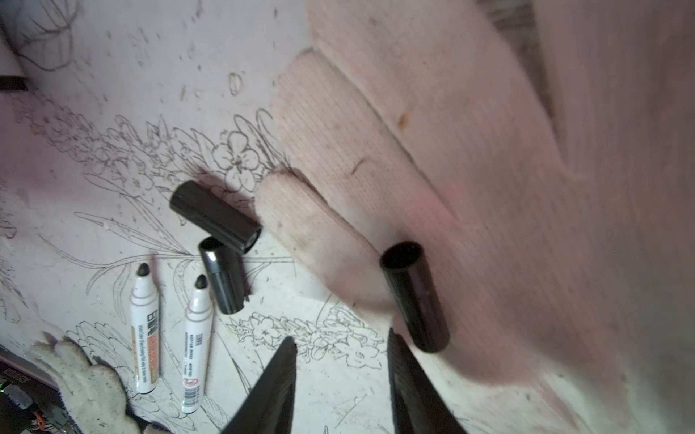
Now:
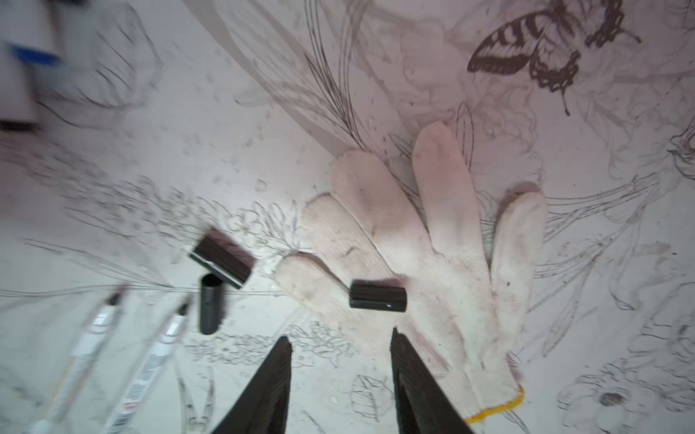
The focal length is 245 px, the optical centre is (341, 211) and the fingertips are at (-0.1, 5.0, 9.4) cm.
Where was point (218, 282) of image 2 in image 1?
[217, 244]
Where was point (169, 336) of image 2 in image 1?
[195, 312]
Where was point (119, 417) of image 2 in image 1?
[187, 391]
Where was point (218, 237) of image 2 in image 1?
[211, 183]
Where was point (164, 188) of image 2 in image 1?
[141, 126]
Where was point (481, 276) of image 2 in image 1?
out of view
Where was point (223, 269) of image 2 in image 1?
[218, 226]
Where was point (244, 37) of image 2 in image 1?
out of view
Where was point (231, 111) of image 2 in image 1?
out of view
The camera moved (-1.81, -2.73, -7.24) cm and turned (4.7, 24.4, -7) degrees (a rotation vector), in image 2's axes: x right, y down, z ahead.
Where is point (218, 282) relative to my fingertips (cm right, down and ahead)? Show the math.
Same point in image 1: (217, 244)
Lens distortion: small
Without the rotation = (217, 244) rotated by (-4.7, -24.4, 7) degrees = (25, 253)
Disparity in x = 25 - 218 = -193 px
Pixels from centre = 25 - 341 = -316 px
Depth = (focal length × move right - pixels from centre × move ahead) / disparity = (245 × (-1.81) - (-316) × (-7.24)) / (-193) = (-443.45 - 2287.84) / (-193) = -2731.29 / (-193) = 14.2 cm
Right of the camera ≈ -7.0 cm
Down from the camera ≈ 3.8 cm
Offset = (right, down, depth) - fingertips = (-7.0, 3.8, 14.2) - (-0.1, 5.0, 9.4) = (-6.9, -1.2, 4.8) cm
Would the fingertips close on that exact spot? no
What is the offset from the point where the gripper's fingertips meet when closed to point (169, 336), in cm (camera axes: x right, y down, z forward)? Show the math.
Same point in image 1: (195, 312)
Lens distortion: small
Without the rotation = (195, 312) rotated by (-4.7, -24.4, 7) degrees = (-52, 361)
Disparity in x = -52 - 169 = -221 px
Pixels from centre = -52 - 341 = -393 px
Depth = (focal length × move right - pixels from centre × move ahead) / disparity = (245 × (-1.81) - (-393) × (-7.24)) / (-221) = (-443.45 - 2845.32) / (-221) = -3288.77 / (-221) = 14.9 cm
Right of the camera ≈ -10.4 cm
Down from the camera ≈ 7.1 cm
Offset = (right, down, depth) - fingertips = (-10.4, 7.1, 14.9) - (-0.1, 5.0, 9.4) = (-10.3, 2.1, 5.5) cm
Would the fingertips close on that exact spot? no
